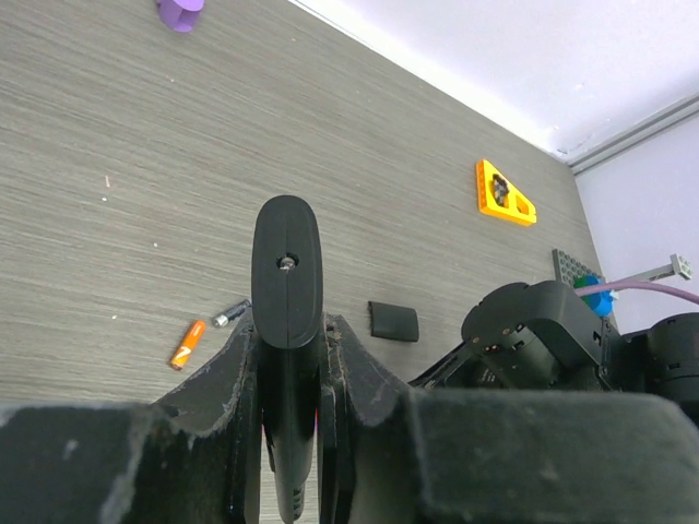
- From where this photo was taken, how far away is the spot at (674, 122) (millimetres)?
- Estimated at 918 millimetres.
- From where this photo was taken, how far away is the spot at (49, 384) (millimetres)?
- Estimated at 305 millimetres.
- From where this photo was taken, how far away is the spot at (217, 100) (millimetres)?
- Estimated at 494 millimetres.
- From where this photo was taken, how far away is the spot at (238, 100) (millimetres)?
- Estimated at 512 millimetres.
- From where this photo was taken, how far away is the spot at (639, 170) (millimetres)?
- Estimated at 953 millimetres.
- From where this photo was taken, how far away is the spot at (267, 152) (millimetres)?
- Estimated at 510 millimetres.
